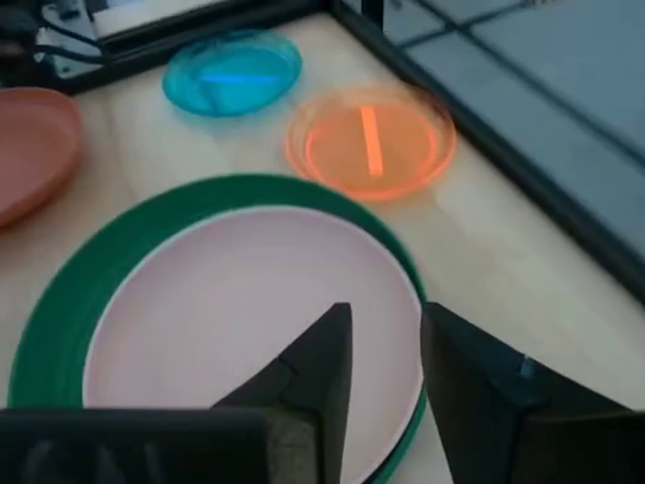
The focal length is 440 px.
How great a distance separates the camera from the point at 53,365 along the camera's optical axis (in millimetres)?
273

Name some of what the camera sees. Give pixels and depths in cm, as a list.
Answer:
- pink plate [247,323]: 29.0 cm

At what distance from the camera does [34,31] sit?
33.9cm

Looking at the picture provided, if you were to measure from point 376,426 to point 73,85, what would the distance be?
48.8 cm

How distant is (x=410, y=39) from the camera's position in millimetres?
1981

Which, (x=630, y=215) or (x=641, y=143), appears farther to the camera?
(x=641, y=143)

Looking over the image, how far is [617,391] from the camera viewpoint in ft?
0.871

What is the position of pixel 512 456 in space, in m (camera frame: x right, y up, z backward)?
(0.026, -0.030, -0.059)

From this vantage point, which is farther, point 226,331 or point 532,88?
point 532,88

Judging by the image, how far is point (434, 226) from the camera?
353mm

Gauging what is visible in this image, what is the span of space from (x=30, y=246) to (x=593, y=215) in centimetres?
45.7

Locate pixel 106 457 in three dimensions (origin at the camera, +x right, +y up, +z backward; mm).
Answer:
(-18, -18, -37)

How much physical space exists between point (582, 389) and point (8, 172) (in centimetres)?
51.2

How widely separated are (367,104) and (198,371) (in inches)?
12.14

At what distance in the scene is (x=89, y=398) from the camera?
0.235 m

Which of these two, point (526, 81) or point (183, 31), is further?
point (526, 81)

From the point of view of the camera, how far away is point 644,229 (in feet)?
4.201

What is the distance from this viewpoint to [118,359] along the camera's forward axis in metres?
0.260
